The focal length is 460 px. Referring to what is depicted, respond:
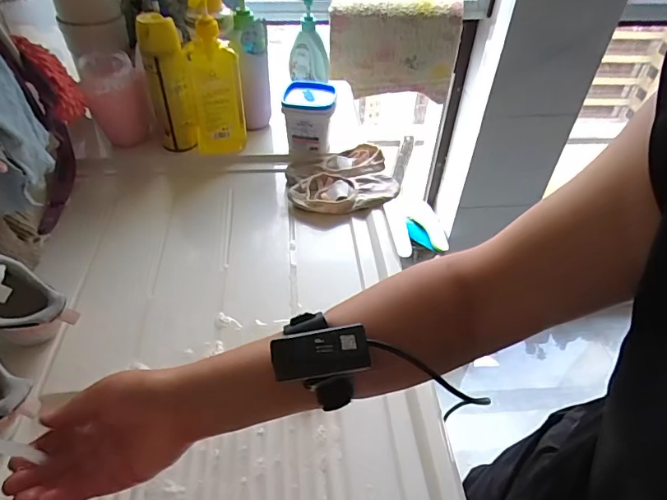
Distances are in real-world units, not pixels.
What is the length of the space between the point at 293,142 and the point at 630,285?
631 millimetres

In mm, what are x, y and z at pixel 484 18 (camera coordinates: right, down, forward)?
(359, -551, 1098)

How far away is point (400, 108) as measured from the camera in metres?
1.46

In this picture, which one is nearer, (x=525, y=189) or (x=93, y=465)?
(x=93, y=465)

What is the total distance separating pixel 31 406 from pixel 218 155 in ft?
1.70

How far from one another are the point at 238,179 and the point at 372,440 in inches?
20.07

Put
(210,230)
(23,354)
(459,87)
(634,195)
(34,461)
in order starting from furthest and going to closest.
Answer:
(459,87) > (210,230) > (23,354) > (34,461) > (634,195)

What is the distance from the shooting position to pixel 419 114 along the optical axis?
154.2 centimetres

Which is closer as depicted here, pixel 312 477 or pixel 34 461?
pixel 34 461

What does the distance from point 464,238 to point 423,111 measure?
45.6 cm

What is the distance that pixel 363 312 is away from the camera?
1.257 ft

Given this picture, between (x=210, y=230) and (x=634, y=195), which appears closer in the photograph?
(x=634, y=195)

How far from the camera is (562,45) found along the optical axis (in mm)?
1045

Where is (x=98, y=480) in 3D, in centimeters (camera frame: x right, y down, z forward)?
(-18.8, 18.5, 36.4)

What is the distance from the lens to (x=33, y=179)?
0.56 metres

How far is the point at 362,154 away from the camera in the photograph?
818 mm

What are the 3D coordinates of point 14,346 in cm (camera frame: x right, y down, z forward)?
(-38.1, 11.5, 54.1)

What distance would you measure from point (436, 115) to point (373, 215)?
93.2cm

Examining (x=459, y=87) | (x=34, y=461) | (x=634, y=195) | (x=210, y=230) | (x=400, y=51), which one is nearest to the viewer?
(x=634, y=195)

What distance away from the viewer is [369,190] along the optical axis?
2.499 ft

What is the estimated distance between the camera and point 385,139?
1.62 metres

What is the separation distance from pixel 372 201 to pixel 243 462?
1.438 feet

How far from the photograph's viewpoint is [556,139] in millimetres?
1235
